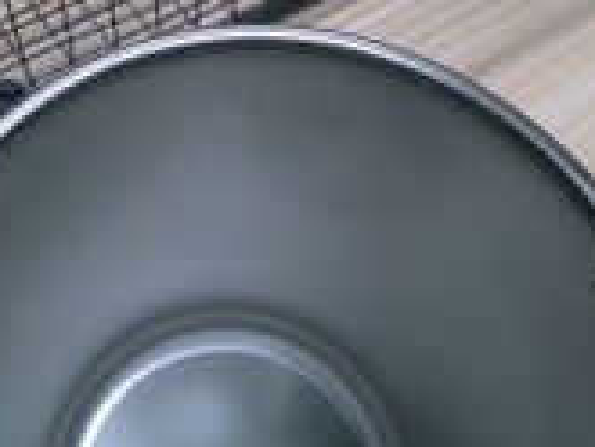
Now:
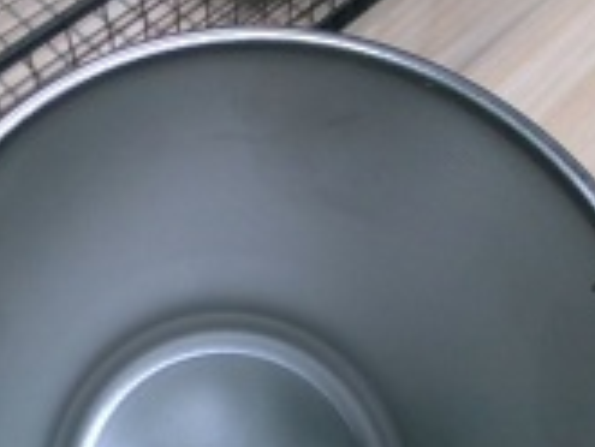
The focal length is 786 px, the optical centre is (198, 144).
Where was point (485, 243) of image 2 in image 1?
moved
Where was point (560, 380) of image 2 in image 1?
on the gripper
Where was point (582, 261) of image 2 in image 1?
on the gripper
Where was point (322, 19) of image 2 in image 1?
out of view
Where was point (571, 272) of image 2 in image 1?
on the gripper
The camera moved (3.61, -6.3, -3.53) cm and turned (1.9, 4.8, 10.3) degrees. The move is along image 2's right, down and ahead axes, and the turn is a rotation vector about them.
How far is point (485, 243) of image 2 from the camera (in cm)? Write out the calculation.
In image 1: it moved, so can't triangulate
Depth ≈ 10.0 cm
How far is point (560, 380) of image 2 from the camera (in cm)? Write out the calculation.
In image 1: it moves with the camera, so can't triangulate
Depth ≈ 9.3 cm
